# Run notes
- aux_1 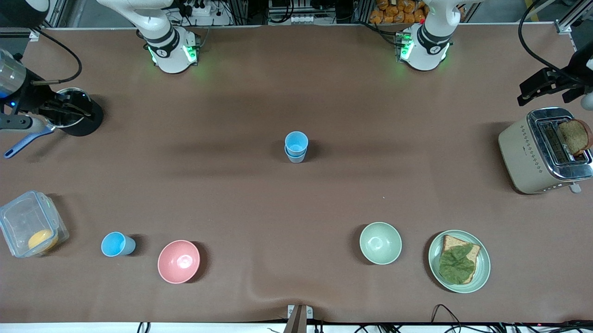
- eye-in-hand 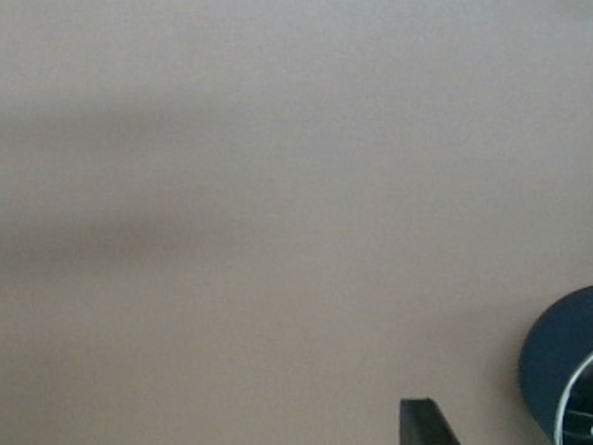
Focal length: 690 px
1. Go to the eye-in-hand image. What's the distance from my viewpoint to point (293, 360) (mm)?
628 millimetres.
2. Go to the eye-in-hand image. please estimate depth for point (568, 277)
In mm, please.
628 millimetres.
